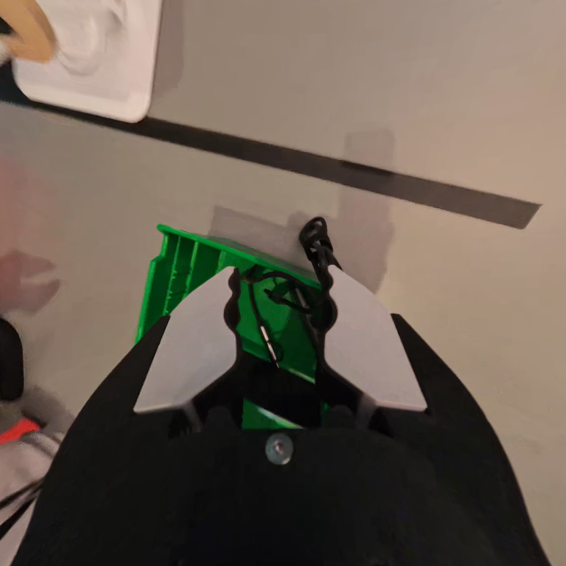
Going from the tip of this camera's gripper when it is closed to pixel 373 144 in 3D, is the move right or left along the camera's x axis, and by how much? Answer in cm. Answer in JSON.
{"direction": "right", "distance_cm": 9.3}

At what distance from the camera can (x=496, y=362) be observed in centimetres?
25.1

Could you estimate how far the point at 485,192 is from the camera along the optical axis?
0.225m

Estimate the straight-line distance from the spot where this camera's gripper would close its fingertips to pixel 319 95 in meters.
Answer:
0.215

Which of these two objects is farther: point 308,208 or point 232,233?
point 232,233

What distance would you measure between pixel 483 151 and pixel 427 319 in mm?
169

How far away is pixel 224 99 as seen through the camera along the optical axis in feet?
0.888

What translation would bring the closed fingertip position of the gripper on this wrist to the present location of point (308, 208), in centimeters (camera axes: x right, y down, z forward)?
(3.0, -7.8, 12.5)

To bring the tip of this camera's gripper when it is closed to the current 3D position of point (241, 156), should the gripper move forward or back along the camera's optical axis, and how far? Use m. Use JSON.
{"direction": "forward", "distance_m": 0.133}

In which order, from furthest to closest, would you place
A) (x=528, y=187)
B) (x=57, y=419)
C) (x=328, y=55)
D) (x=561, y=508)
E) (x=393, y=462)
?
(x=57, y=419)
(x=561, y=508)
(x=328, y=55)
(x=528, y=187)
(x=393, y=462)

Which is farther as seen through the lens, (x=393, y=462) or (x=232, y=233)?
(x=232, y=233)

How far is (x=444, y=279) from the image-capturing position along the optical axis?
24.8cm

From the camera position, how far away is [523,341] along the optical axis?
0.241 m

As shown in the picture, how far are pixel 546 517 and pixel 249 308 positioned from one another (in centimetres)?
42.1

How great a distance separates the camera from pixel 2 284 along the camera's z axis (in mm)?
435

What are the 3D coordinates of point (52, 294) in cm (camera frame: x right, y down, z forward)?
(-39.5, 1.9, 40.6)

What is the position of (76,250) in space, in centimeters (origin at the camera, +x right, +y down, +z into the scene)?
(-32.4, -5.1, 37.2)

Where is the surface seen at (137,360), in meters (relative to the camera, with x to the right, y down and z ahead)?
(-0.046, 0.024, 0.075)

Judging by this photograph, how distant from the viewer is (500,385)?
0.255m

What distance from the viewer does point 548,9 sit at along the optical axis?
19.1 cm

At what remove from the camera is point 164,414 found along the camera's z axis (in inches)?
2.37

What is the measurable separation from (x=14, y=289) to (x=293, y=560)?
2.052 ft

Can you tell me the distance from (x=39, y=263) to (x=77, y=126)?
23.4 cm

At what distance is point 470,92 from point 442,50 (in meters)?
0.045

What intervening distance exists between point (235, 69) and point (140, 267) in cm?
27.7

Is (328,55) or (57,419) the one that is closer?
(328,55)

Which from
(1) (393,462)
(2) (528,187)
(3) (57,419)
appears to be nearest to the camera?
(1) (393,462)
